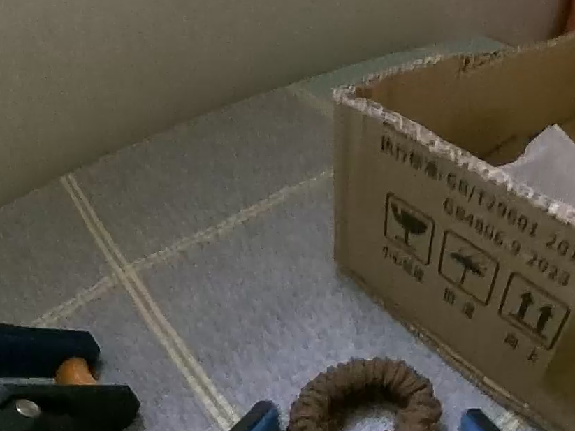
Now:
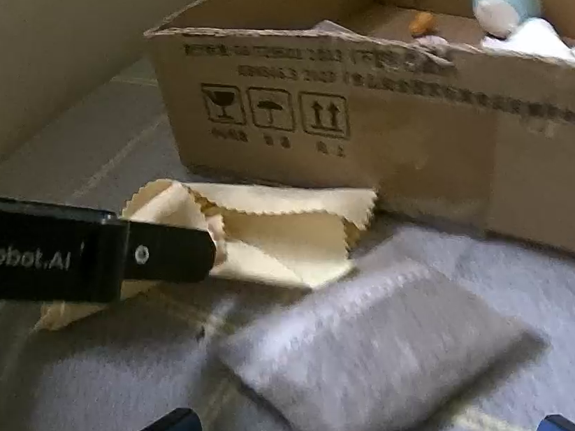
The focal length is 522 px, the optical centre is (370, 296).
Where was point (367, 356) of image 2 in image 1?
out of view
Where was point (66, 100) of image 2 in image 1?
[229, 94]
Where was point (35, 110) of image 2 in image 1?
[191, 95]
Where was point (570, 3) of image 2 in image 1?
out of view
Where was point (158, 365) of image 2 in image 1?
out of view
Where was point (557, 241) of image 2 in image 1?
out of view
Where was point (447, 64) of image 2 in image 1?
out of view
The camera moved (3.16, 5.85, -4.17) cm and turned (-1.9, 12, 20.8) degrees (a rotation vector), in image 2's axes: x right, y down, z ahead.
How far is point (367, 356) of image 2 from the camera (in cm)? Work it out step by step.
Same point in image 1: out of view, so can't triangulate
Depth by eye: about 15.3 cm
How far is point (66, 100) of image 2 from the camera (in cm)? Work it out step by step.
Same point in image 1: (229, 94)
Lens distortion: too large to triangulate
Depth by eye: about 33.2 cm
